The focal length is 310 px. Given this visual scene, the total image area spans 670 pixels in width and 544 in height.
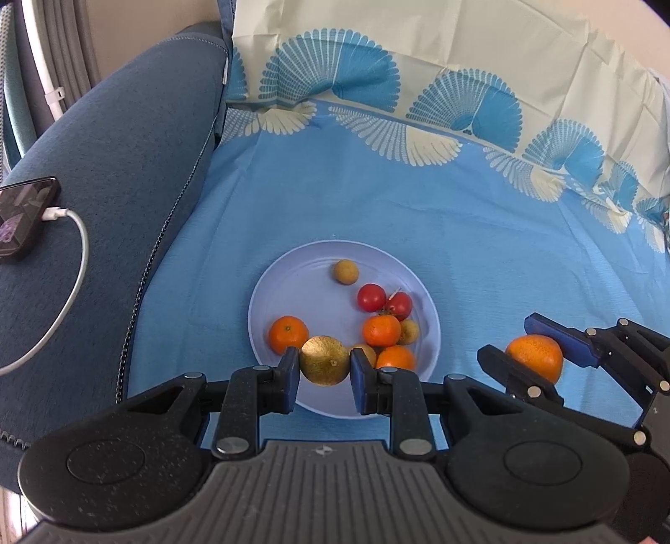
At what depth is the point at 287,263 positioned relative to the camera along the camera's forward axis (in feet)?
1.076

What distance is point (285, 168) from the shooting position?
1.417 ft

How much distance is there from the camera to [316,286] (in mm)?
332

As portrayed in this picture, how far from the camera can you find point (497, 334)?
340 millimetres

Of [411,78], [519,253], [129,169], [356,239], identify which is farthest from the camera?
[411,78]

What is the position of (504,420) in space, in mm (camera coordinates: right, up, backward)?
(44, -35, -63)

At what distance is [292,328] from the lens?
277mm

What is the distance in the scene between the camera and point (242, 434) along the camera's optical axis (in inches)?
2.53

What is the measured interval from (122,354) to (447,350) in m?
0.327

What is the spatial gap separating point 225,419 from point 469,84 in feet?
2.109

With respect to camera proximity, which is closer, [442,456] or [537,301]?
[442,456]

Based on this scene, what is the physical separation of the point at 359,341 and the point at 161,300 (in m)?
0.203

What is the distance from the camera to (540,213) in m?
0.479

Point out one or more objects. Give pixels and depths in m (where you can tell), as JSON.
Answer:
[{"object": "blue cloth", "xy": [377, 201], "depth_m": 0.426}, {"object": "small tan fruit", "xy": [346, 271], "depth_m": 0.334}, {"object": "mandarin", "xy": [288, 333], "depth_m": 0.275}, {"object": "pale plate", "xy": [292, 275], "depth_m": 0.329}, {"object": "phone", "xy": [23, 215]}, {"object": "white cable", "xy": [85, 253]}]

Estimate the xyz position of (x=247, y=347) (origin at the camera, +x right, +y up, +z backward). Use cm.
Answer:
(-7.6, -6.5, -28.7)

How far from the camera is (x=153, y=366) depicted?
9.38 inches

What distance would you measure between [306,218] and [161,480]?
0.364 metres

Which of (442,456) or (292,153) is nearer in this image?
(442,456)
